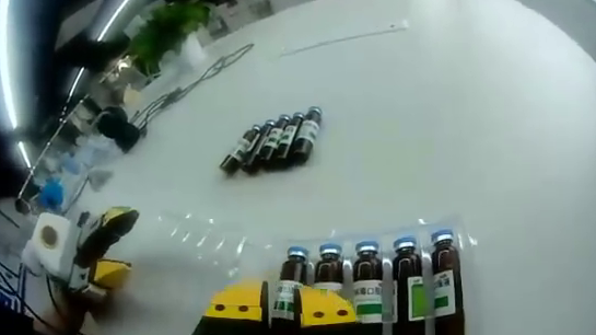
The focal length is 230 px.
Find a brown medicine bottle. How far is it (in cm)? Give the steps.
Pixel: (234, 160)
Opposite edges: (225, 171), (259, 126)
Size in the image = √((259 - 225)² + (171 - 126)²) = 56 px
Physical size ≈ 6.6 cm
Depth = focal length × physical size / size in the image = 230 × 6.6 / 56 = 27.1 cm
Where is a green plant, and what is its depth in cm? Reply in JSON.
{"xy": [173, 21], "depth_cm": 59.6}
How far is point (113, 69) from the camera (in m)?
3.938
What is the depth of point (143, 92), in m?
1.146
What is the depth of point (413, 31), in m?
0.308
